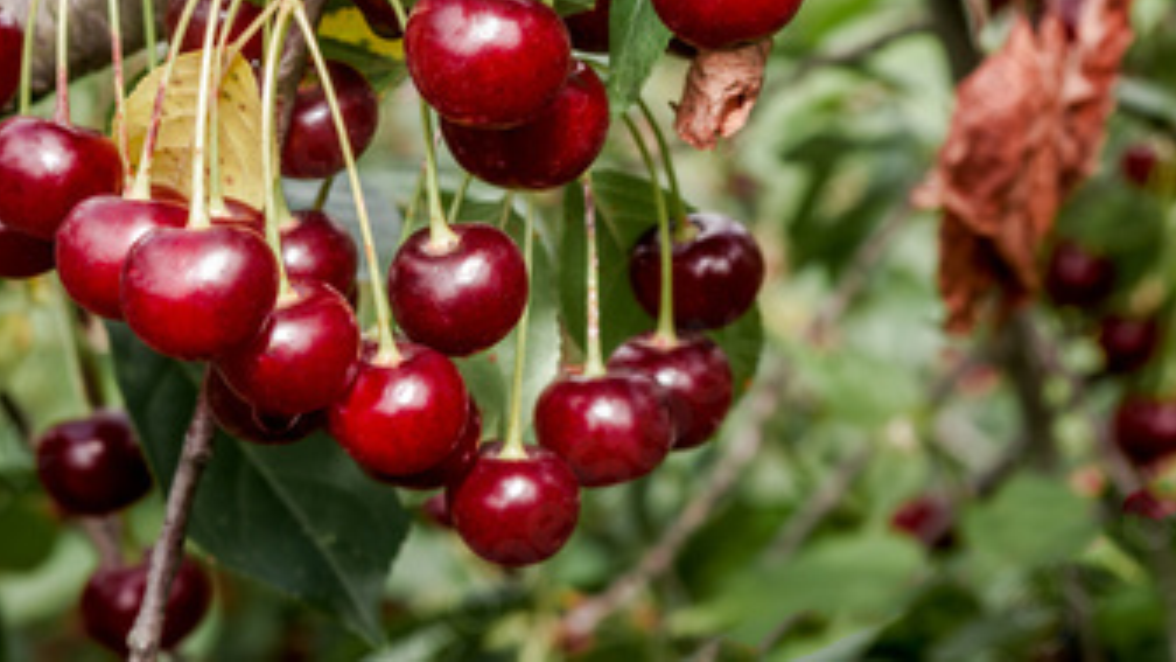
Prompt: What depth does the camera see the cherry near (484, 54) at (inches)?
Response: Roughly 10.7in from the viewpoint.

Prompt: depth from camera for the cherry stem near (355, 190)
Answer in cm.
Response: It's roughly 29.9cm from the lens.

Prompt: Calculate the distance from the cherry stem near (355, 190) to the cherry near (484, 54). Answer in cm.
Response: Approximately 3.6cm.

